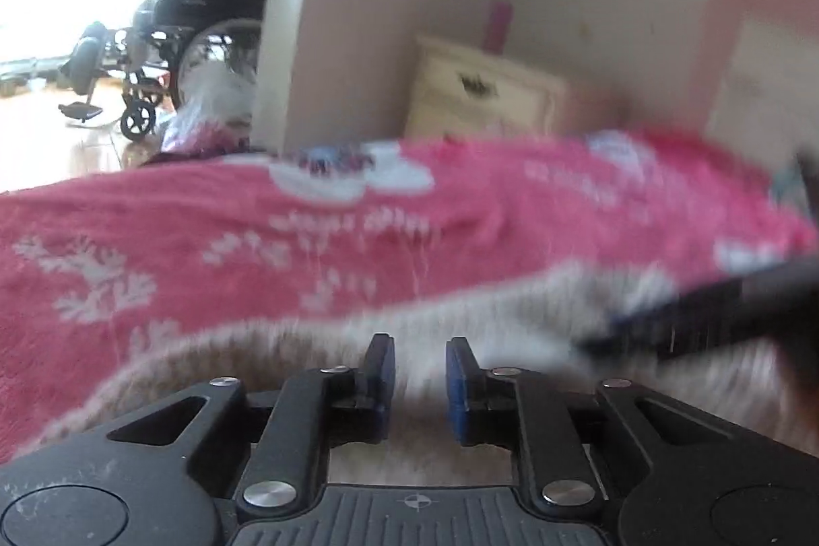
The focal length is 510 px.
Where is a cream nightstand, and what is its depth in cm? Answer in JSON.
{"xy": [468, 91], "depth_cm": 140.8}
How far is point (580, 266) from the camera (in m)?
0.468
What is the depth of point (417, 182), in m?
0.567
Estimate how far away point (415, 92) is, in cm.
157.5
